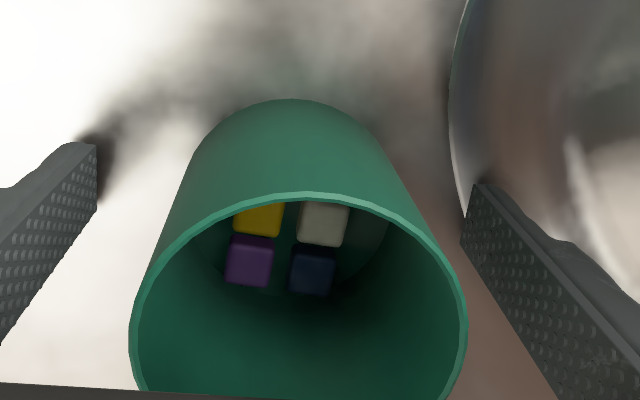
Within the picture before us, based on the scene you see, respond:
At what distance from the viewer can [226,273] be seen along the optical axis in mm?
206

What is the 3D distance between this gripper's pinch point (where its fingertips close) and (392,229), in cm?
3.8

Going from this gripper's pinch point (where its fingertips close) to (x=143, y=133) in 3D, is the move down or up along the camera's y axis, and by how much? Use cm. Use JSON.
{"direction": "up", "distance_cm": 2.1}

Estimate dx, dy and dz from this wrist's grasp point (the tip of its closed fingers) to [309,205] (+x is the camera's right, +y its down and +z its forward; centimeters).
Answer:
(0.8, 0.3, -1.0)

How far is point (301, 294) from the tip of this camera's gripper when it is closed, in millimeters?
40

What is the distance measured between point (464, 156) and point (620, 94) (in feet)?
0.17

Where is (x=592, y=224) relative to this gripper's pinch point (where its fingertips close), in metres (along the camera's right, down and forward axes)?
(0.109, 0.010, 0.007)

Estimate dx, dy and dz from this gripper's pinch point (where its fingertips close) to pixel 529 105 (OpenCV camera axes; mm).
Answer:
(82, -31, -7)

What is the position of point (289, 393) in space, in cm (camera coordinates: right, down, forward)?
(-0.9, 5.6, 17.3)

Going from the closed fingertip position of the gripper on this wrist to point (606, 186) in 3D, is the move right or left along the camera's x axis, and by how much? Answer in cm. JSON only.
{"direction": "right", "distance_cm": 11.1}

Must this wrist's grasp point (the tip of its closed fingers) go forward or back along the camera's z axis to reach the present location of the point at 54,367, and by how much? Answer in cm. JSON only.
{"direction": "forward", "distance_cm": 2.2}

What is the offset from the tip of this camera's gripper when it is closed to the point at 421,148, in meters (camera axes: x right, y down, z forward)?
(0.047, -0.017, 0.000)

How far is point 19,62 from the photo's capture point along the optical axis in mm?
187

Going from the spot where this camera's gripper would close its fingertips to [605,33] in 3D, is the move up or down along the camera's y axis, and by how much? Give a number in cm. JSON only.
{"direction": "up", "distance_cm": 4.9}

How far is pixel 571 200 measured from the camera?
0.22 m

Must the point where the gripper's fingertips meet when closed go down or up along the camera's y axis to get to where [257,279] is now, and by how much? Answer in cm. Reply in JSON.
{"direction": "down", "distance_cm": 2.9}

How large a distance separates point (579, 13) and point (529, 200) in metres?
0.07

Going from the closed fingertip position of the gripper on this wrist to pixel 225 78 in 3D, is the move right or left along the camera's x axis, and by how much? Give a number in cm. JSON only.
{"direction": "left", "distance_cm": 1.9}

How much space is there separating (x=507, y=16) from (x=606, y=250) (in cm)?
9.6

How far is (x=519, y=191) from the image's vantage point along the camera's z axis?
0.22 metres
